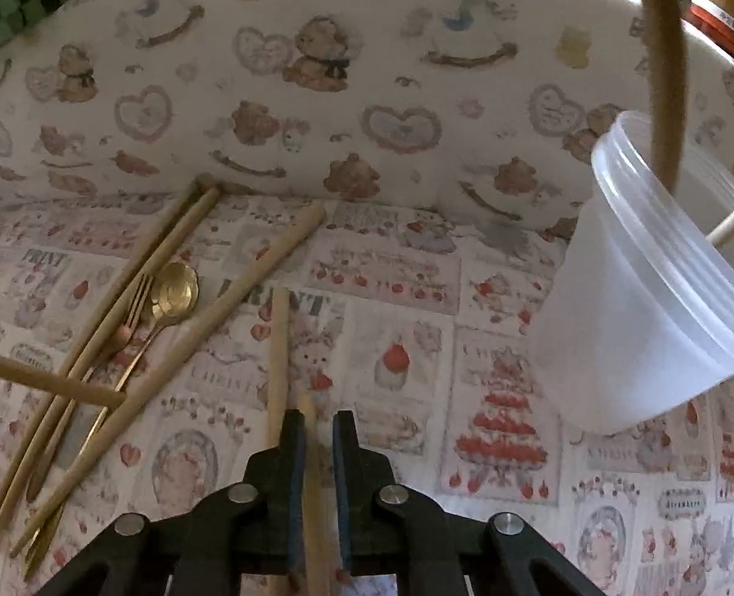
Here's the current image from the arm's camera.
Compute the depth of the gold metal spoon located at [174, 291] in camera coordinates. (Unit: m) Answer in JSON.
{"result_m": 0.158}
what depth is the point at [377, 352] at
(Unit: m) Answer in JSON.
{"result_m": 0.153}
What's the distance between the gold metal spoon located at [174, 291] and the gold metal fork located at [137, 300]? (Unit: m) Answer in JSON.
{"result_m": 0.021}
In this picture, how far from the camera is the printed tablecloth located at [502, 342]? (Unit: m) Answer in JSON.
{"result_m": 0.159}
